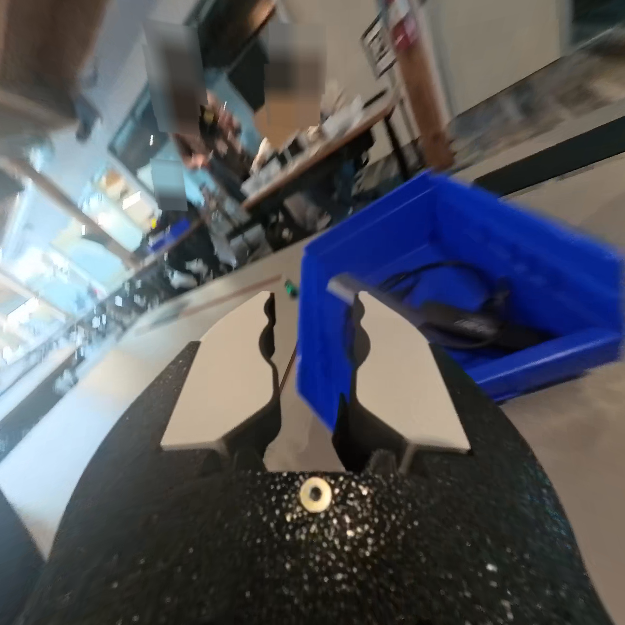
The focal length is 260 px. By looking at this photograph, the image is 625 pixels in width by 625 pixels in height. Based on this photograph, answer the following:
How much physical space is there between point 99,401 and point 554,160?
3.894 feet

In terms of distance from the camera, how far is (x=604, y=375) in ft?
0.627

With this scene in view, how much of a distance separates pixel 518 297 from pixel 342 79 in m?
3.857

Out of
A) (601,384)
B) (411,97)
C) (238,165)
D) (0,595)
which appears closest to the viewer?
(601,384)

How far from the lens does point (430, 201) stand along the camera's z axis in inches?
14.68

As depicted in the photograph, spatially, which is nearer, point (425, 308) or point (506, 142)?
point (425, 308)

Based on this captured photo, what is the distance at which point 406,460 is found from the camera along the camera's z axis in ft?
0.210

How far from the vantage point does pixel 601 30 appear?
7.782ft

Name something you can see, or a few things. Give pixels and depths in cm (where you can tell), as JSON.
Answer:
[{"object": "grey bar-shaped hub", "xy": [341, 285], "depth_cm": 26.6}, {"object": "table", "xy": [139, 386]}, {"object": "blue plastic bin", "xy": [473, 243], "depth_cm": 29.6}]

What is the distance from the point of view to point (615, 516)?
14.7cm

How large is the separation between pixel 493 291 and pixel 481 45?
3.781m

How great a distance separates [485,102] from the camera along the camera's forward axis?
9.296ft

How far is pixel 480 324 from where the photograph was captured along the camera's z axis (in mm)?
234

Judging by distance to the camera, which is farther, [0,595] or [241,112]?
[241,112]

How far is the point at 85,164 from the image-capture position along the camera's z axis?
494.0 centimetres

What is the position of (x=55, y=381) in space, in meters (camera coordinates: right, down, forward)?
(-1.866, 0.502, 1.901)

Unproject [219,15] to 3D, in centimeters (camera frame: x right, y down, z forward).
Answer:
(-107.8, -344.7, 304.3)

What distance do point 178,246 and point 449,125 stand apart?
3377 millimetres
